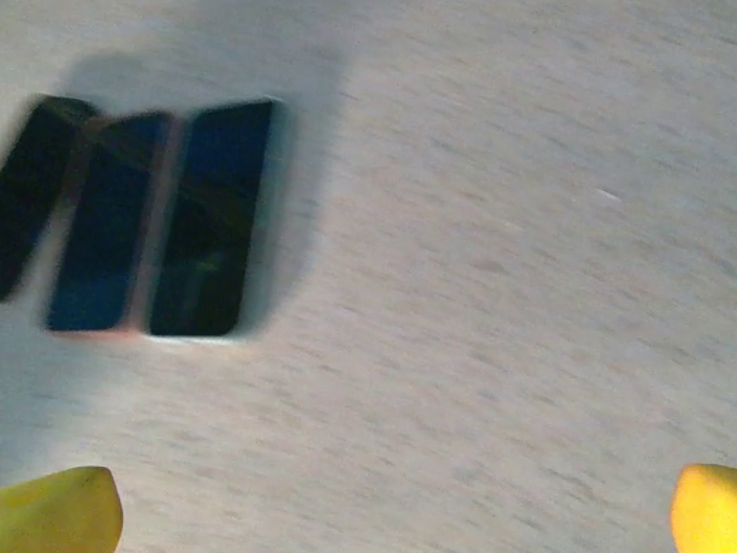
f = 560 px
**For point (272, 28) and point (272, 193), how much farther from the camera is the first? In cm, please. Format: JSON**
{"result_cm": 5.0}

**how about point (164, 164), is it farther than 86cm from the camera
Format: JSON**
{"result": false}

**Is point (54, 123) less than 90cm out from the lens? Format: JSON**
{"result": true}

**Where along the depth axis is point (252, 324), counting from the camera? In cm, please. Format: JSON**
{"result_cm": 29.7}

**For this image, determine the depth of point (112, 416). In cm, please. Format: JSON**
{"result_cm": 30.9}

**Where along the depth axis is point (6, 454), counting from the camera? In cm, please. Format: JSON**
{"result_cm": 32.5}

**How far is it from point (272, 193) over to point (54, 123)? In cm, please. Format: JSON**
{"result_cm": 20.0}

